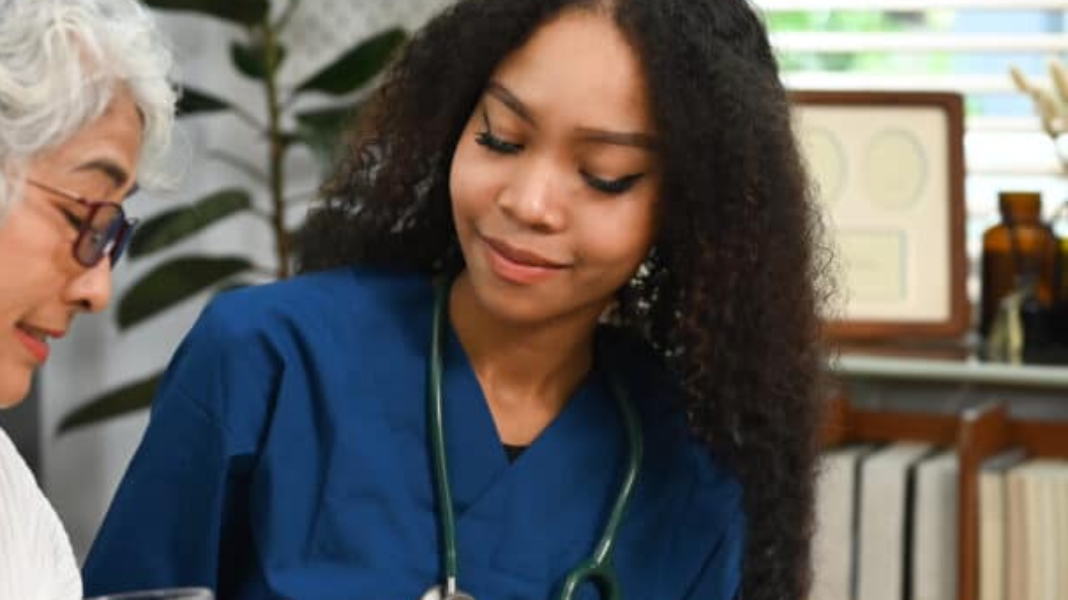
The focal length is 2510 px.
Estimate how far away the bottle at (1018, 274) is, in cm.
295.0
